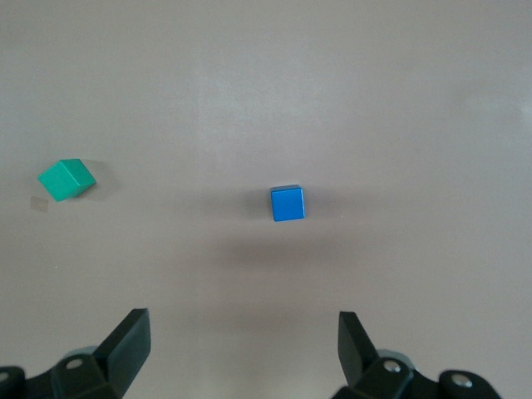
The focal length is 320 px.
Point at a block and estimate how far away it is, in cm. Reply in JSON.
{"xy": [67, 178], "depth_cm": 49.5}
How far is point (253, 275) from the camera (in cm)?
58.0
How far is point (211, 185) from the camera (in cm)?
55.0
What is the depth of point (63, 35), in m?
0.51
